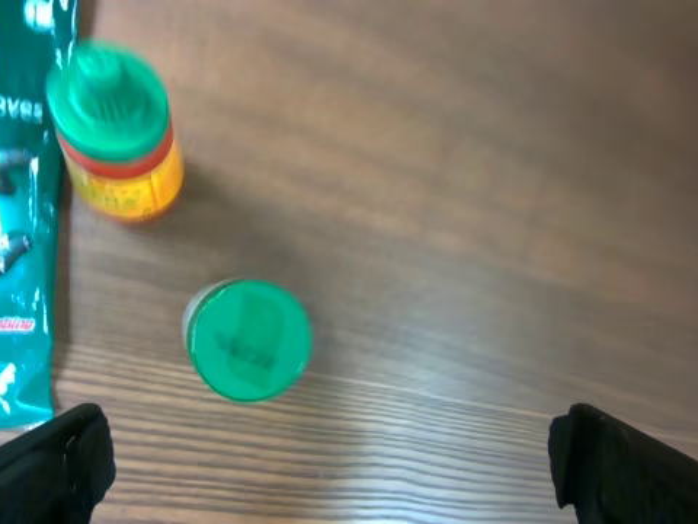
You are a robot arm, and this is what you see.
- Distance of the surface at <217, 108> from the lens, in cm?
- Approx. 33.0 centimeters.
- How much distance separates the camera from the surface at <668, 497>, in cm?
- Approx. 6.8 centimeters.
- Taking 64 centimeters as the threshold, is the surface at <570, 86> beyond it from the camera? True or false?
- False.
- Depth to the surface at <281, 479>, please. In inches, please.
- Approx. 13.3 inches.
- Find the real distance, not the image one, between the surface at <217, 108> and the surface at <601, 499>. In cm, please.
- Approx. 31.9 centimeters.
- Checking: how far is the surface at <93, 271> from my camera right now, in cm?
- Approx. 29.8 centimeters.
